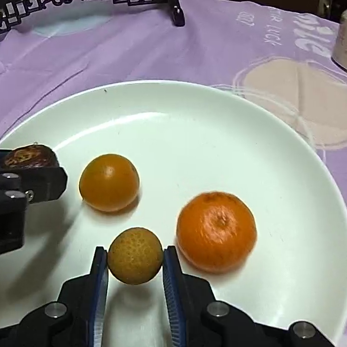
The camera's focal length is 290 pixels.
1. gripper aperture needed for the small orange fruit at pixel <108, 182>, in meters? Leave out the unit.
0.038
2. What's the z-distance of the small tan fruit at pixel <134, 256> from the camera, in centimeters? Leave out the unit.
11.5
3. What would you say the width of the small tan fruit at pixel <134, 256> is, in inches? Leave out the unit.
0.9
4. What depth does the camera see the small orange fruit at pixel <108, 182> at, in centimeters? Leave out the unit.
16.9
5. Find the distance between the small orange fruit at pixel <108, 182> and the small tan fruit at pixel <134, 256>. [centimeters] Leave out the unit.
6.5
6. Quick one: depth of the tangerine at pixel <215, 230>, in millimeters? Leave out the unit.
141
